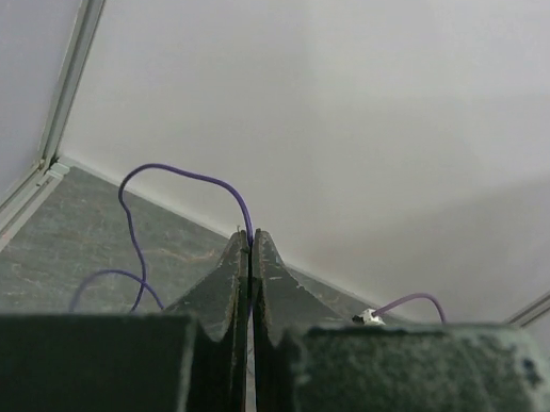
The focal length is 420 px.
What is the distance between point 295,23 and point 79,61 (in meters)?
0.397

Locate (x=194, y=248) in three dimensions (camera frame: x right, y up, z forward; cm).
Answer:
(-16.9, -8.8, 87.3)

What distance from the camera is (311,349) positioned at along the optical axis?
0.033 m

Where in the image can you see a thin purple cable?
(185, 174)

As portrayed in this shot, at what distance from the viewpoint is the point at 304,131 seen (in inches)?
32.57

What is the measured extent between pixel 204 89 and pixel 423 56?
403 millimetres

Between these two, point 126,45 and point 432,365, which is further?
point 126,45

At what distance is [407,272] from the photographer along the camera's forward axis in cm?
103.7

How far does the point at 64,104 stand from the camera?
2.584 feet

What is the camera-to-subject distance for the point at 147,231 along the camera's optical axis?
0.836 meters

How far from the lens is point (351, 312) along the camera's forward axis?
1008mm

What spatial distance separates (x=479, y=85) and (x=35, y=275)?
0.828 metres

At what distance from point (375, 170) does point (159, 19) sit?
0.511m

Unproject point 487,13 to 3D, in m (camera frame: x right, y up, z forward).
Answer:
(0.353, 0.321, 0.692)

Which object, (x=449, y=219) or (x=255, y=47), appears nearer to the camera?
(x=255, y=47)

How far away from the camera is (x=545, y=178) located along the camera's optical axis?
0.872m

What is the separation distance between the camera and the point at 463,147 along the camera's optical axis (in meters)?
0.839

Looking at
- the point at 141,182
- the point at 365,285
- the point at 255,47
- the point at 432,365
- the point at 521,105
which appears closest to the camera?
the point at 432,365
